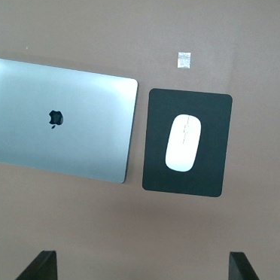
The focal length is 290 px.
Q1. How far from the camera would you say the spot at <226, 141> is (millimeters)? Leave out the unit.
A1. 566

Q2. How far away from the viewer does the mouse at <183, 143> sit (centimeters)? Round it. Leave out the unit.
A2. 58

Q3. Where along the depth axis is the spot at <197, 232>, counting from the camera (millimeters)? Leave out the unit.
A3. 596

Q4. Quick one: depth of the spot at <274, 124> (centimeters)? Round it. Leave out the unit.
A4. 55

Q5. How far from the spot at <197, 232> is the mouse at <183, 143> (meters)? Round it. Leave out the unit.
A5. 0.19

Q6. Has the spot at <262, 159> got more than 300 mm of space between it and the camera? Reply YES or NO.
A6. YES.

